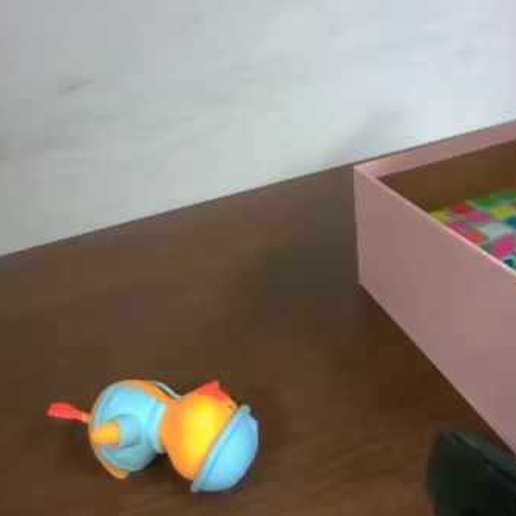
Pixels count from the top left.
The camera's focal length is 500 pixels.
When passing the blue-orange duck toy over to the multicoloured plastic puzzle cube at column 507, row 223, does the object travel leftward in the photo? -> No
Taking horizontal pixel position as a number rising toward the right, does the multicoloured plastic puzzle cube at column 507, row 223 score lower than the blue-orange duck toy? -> No
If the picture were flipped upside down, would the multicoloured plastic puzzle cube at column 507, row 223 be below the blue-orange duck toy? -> Yes
